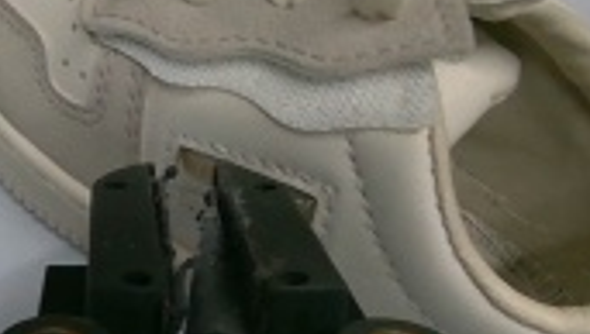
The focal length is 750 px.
> Figure out whether the surface at (153, 232) or the surface at (77, 218) is nearer the camera. Answer in JSON.
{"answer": "surface at (153, 232)"}
> Nearer to camera: the surface at (160, 39), or the surface at (567, 18)? Answer in JSON.
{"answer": "surface at (160, 39)"}
> Quick one: depth of the surface at (571, 149) in centimeters? Roughly is fine. Answer in JSON.
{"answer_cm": 15}
> Could you estimate how far the surface at (291, 163) is from the camera in centimeters? Roughly is fine. Answer in JSON.
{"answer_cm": 12}
> depth from camera for the surface at (495, 36)
Measure in centimeters. Roughly is fine. Answer in JSON.
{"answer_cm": 15}
> What is the Euclidean distance between the surface at (571, 149) and the surface at (77, 218) in centimeters? Roughly is fine. Answer in JSON.
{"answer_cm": 9}
